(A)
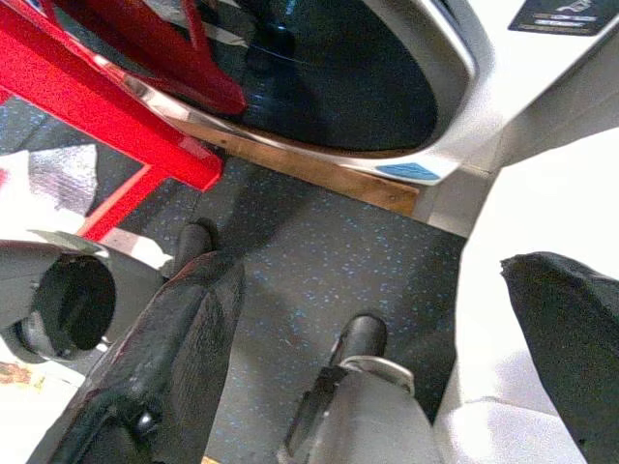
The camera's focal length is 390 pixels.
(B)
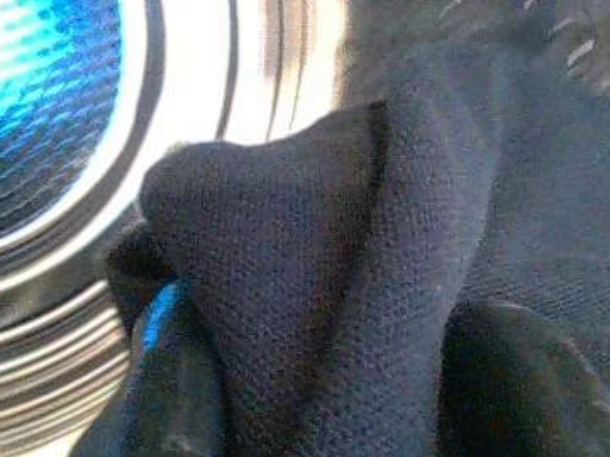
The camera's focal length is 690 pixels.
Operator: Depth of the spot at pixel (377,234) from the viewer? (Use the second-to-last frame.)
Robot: 25.1in.
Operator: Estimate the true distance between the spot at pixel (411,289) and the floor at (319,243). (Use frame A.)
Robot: 6.5in.
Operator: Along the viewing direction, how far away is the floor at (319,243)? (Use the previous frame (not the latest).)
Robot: 25.6in.
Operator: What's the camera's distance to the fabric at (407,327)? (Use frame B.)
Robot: 2.8in.
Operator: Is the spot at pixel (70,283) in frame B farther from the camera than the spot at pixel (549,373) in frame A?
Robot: Yes.
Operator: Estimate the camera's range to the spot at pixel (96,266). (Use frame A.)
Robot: 12.9in.
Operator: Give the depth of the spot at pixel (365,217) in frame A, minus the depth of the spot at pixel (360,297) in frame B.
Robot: 22.4in.
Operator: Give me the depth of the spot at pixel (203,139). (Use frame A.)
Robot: 30.2in.
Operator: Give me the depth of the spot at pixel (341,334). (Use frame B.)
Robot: 2.8in.
